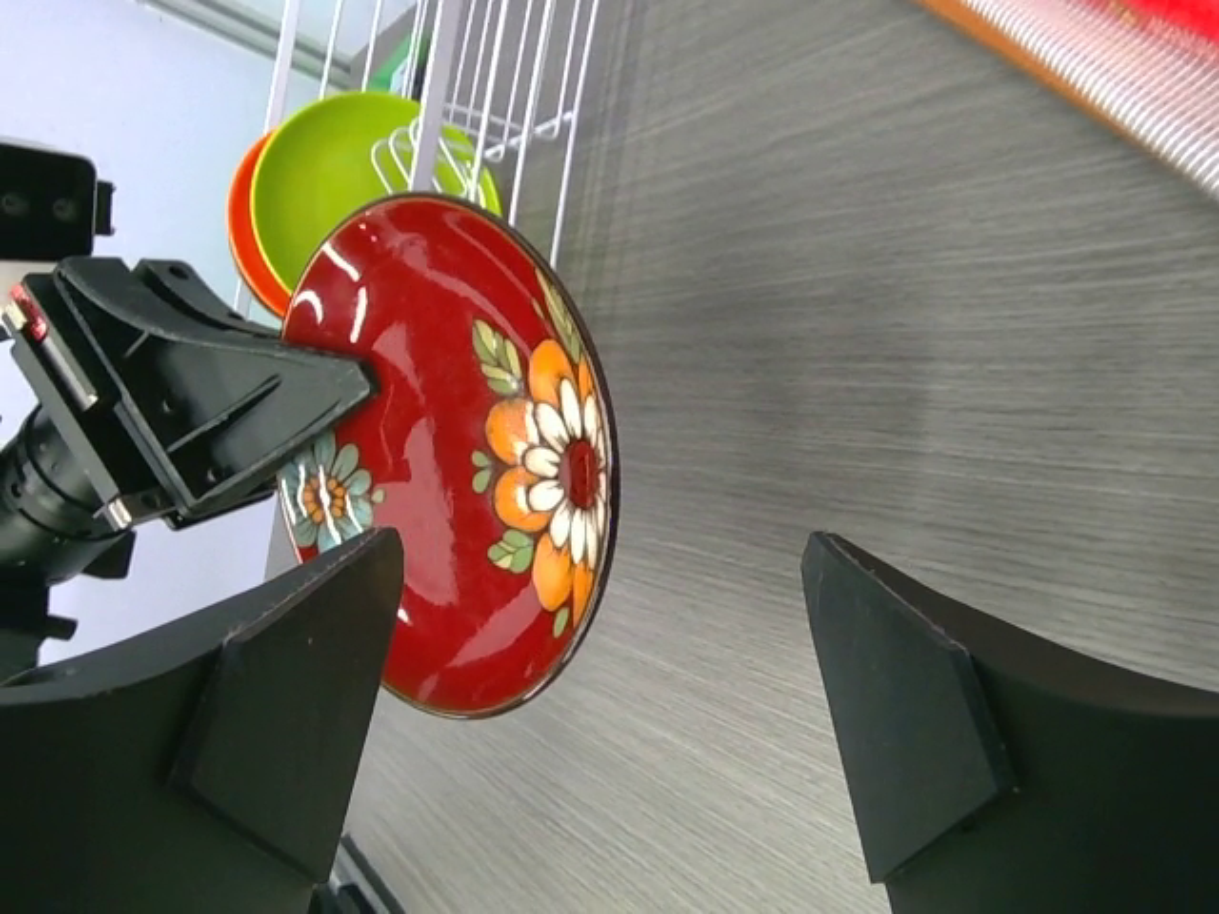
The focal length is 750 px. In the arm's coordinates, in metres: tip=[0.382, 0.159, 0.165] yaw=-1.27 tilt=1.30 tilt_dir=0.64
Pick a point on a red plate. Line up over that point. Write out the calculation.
Red plate: pixel (480, 452)
Where the gripper would land: (946, 590)
Offset right in the image ≈ -0.069 m
Offset up in the image ≈ 0.036 m
Image right, in the arm's axes = (cos(yaw), sin(yaw)) = (cos(-1.27), sin(-1.27)) = (0.296, -0.955)
Image up, in the arm's axes = (-sin(yaw), cos(yaw)) = (0.955, 0.296)
Move = offset right × image right + offset up × image up = -0.069 × (0.296, -0.955) + 0.036 × (0.955, 0.296) = (0.014, 0.077) m
Target = tip + move = (0.382, 0.159) + (0.014, 0.077) = (0.396, 0.236) m
Distance to move = √(0.014² + 0.077²) = 0.078 m
Lined up before the move (within 0.02 m)? 0.078 ≥ 0.02, so no
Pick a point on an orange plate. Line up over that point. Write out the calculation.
Orange plate: pixel (263, 284)
Where the gripper would land: (946, 590)
Offset right in the image ≈ -0.350 m
Offset up in the image ≈ 0.203 m
Image right, in the arm's axes = (cos(yaw), sin(yaw)) = (cos(-1.27), sin(-1.27)) = (0.296, -0.955)
Image up, in the arm's axes = (-sin(yaw), cos(yaw)) = (0.955, 0.296)
Move = offset right × image right + offset up × image up = -0.350 × (0.296, -0.955) + 0.203 × (0.955, 0.296) = (0.090, 0.394) m
Target = tip + move = (0.382, 0.159) + (0.090, 0.394) = (0.472, 0.553) m
Distance to move = √(0.090² + 0.394²) = 0.404 m
Lined up before the move (within 0.02 m)? 0.404 ≥ 0.02, so no
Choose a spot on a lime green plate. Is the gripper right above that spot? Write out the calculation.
Lime green plate: pixel (315, 176)
Where the gripper would land: (946, 590)
Offset right in the image ≈ -0.296 m
Offset up in the image ≈ 0.256 m
Image right, in the arm's axes = (cos(yaw), sin(yaw)) = (cos(-1.27), sin(-1.27)) = (0.296, -0.955)
Image up, in the arm's axes = (-sin(yaw), cos(yaw)) = (0.955, 0.296)
Move = offset right × image right + offset up × image up = -0.296 × (0.296, -0.955) + 0.256 × (0.955, 0.296) = (0.157, 0.358) m
Target = tip + move = (0.382, 0.159) + (0.157, 0.358) = (0.539, 0.517) m
Distance to move = √(0.157² + 0.358²) = 0.391 m
Lined up (within 0.02 m)? 0.391 ≥ 0.02, so no
